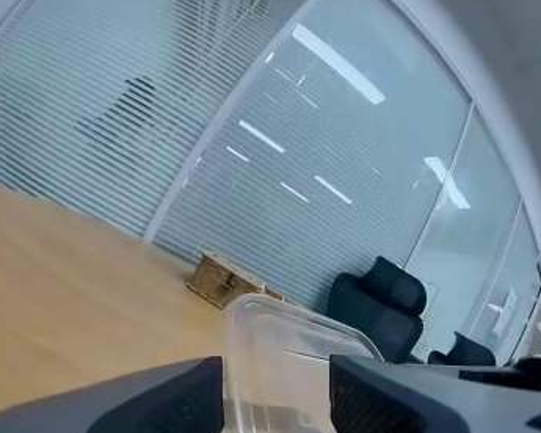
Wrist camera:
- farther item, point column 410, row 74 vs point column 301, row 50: point column 410, row 74
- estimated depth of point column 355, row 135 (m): 1.020
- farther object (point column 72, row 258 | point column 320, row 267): point column 320, row 267
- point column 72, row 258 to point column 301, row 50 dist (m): 1.082
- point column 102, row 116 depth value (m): 0.734
